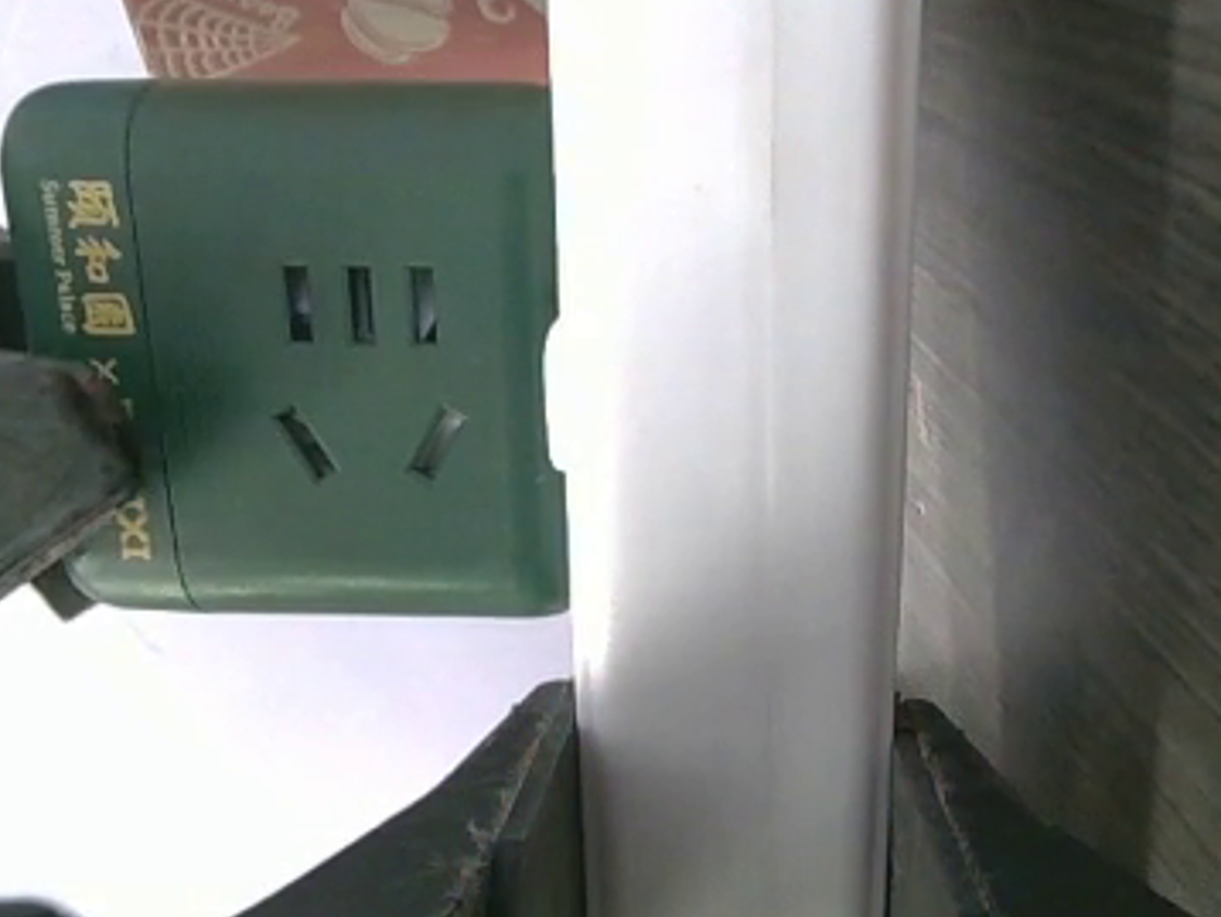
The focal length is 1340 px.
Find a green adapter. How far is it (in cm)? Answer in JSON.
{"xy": [301, 274], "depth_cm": 14.2}
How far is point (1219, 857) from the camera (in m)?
0.146
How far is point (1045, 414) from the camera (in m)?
0.169
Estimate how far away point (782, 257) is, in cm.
10.9
